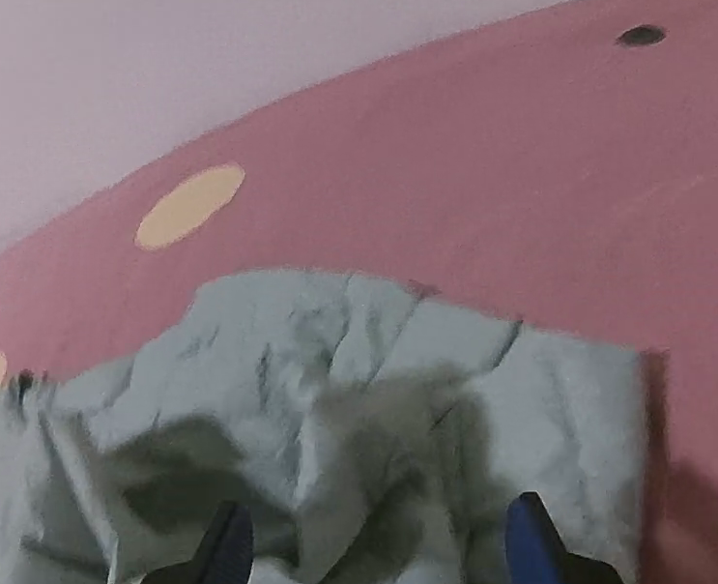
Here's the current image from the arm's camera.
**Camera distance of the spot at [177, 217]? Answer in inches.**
19.3 inches, roughly.

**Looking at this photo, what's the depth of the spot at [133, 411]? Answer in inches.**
Approximately 11.6 inches.

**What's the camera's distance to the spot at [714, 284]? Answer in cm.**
22.4 centimetres or so.

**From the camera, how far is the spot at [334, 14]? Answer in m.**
I'd estimate 0.520 metres.

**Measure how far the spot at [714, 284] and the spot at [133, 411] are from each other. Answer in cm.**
Around 29.1 centimetres, point to point.

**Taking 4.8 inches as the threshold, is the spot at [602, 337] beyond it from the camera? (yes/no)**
yes

